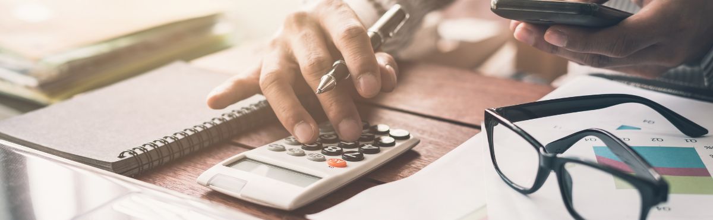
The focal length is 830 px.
the notebook spiral binding - width (mm): 14
